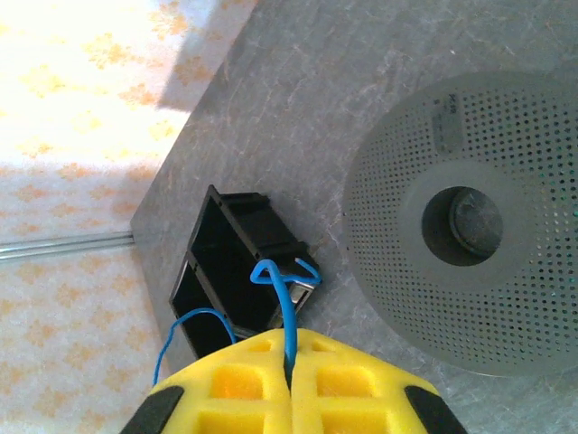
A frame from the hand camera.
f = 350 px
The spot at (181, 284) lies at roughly 0.548 m from the camera.
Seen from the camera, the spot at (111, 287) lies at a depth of 0.884 m.
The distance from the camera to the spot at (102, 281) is 0.878 m.
